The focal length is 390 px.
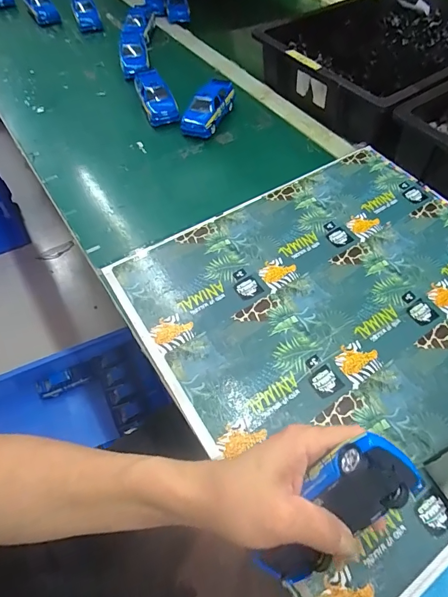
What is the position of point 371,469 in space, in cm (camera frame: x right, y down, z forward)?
(9.9, 11.3, 26.0)

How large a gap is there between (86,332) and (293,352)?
112.1 cm

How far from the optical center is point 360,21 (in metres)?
0.765

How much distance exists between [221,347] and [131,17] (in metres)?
0.864

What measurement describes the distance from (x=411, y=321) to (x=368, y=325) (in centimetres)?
5.0

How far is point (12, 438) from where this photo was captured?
37.8 cm

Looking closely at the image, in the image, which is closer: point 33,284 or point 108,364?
point 108,364

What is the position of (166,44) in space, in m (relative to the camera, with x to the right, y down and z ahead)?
(-0.128, -0.569, 0.865)

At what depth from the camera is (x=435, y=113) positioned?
0.551m

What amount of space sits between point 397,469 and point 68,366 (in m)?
0.955

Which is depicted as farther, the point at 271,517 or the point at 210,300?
the point at 210,300

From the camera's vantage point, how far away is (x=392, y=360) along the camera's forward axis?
0.406m

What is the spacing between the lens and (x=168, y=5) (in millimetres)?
924

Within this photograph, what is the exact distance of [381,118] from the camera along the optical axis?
0.547 meters

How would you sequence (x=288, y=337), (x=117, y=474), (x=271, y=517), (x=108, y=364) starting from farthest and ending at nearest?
(x=108, y=364)
(x=288, y=337)
(x=117, y=474)
(x=271, y=517)

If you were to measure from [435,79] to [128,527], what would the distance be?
69.0 cm

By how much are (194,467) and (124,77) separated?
0.757 metres

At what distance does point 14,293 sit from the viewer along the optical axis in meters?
1.501

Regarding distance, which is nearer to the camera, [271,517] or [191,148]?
[271,517]

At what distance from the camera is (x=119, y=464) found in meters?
0.320

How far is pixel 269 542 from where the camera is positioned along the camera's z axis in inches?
10.05

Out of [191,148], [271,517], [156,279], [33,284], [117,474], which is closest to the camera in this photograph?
[271,517]

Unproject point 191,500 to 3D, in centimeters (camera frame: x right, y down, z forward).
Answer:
(-2.2, 13.8, 28.1)
